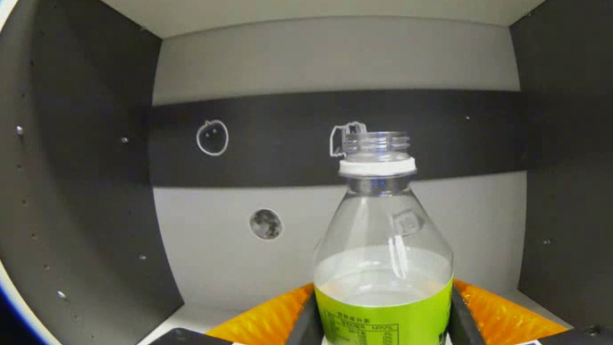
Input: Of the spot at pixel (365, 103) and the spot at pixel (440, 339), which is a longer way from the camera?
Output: spot at pixel (365, 103)
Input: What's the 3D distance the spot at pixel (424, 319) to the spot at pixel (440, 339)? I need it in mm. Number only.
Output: 29
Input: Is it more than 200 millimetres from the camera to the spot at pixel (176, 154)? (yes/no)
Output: yes
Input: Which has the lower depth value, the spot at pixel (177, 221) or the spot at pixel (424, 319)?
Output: spot at pixel (424, 319)
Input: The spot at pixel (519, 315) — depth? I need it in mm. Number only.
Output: 79
